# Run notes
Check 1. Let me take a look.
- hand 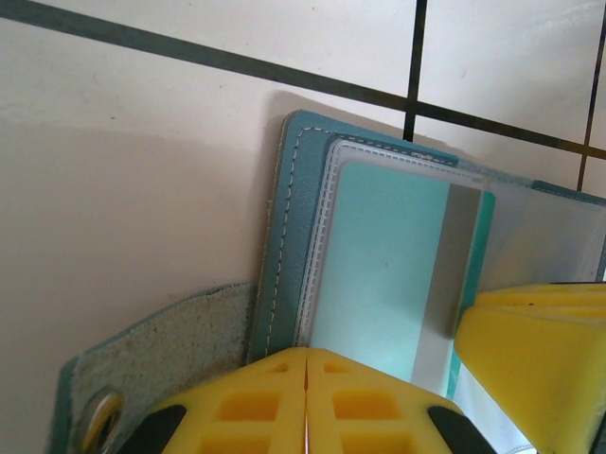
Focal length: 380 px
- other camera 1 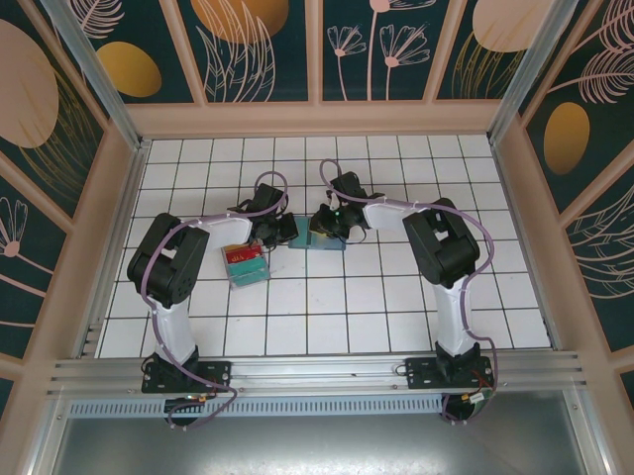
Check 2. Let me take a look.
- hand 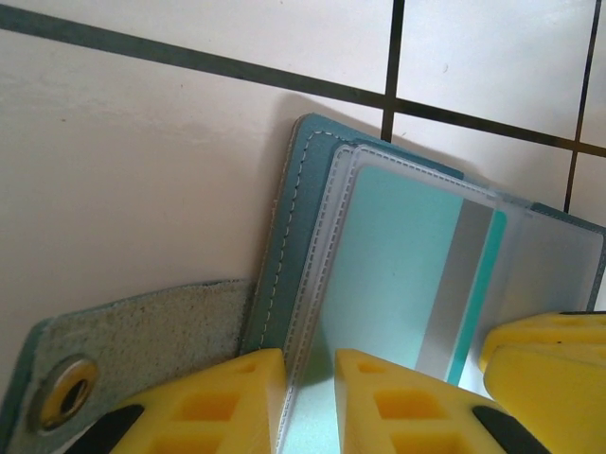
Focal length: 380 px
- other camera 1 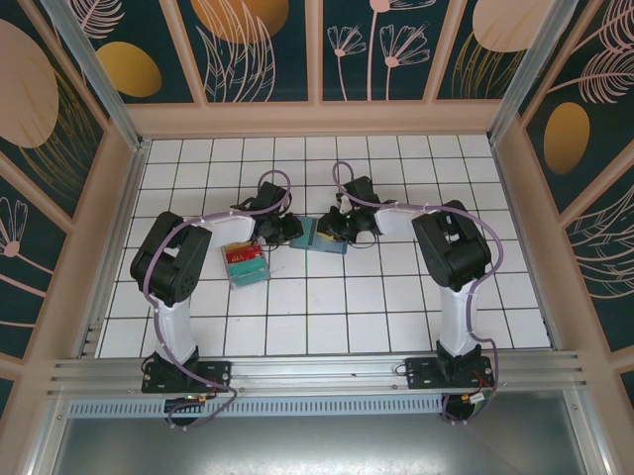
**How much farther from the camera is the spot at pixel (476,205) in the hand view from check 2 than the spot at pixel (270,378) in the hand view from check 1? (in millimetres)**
40mm.

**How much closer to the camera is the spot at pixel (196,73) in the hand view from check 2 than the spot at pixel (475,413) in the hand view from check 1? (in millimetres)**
52mm.

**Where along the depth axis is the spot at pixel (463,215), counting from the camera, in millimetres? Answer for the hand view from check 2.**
112mm.

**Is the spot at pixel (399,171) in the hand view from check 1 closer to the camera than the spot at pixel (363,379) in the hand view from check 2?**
No.

